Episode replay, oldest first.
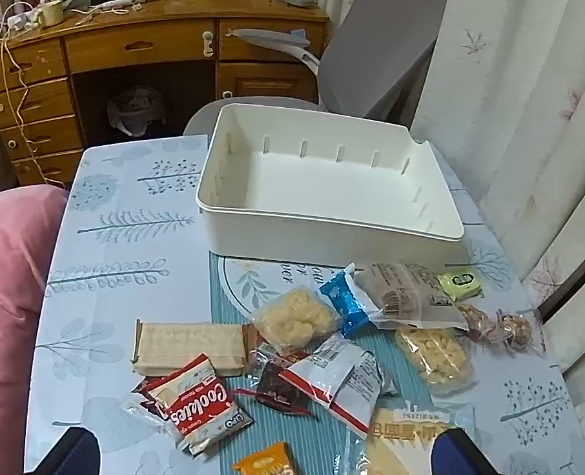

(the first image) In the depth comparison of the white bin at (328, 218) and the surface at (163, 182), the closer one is the white bin at (328, 218).
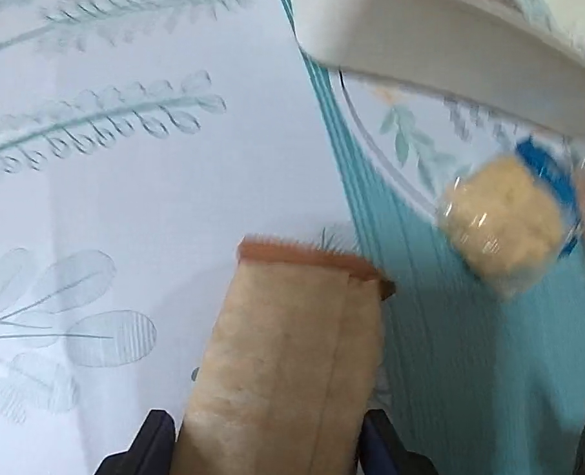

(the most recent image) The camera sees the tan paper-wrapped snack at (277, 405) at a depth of 4 inches.
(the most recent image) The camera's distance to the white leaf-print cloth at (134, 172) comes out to 7 inches.
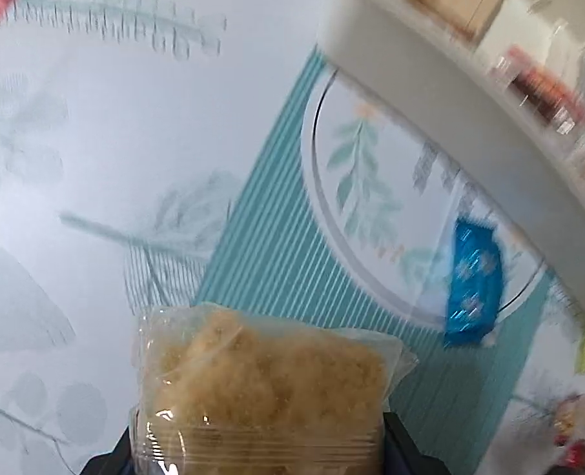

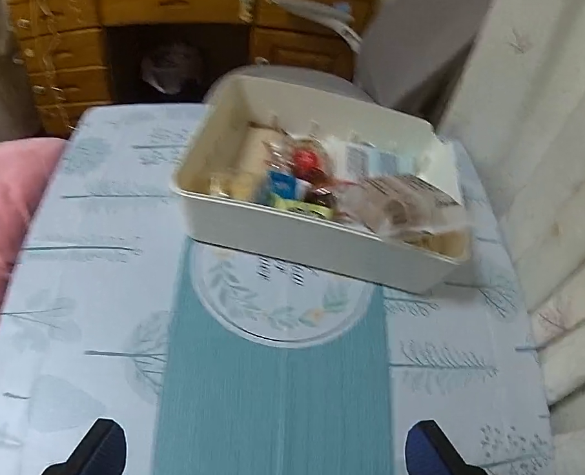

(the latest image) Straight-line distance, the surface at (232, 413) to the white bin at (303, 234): 7 inches.
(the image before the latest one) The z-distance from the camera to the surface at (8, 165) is 7 inches.
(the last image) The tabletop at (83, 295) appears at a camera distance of 15 inches.
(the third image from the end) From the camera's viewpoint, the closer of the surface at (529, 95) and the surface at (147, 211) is the surface at (147, 211).
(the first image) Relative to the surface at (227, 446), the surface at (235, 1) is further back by 35 inches.
